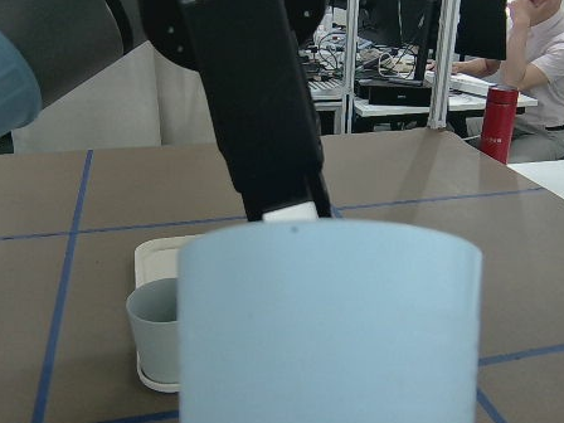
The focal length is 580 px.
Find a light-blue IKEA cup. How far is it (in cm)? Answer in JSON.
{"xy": [327, 331], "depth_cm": 11.7}
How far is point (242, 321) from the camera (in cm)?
12.2
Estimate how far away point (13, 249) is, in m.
0.810
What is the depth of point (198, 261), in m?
0.131
